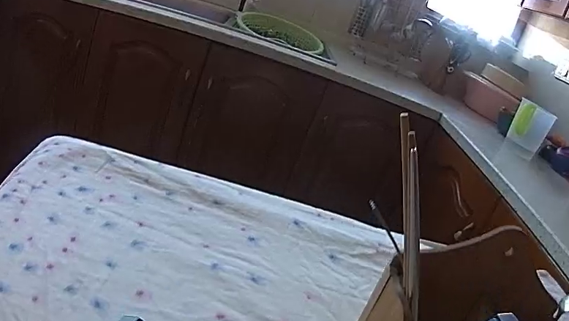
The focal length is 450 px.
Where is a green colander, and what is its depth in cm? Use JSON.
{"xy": [268, 24], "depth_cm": 146.4}
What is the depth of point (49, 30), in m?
1.108
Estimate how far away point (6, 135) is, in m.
1.226
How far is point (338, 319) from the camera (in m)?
0.423
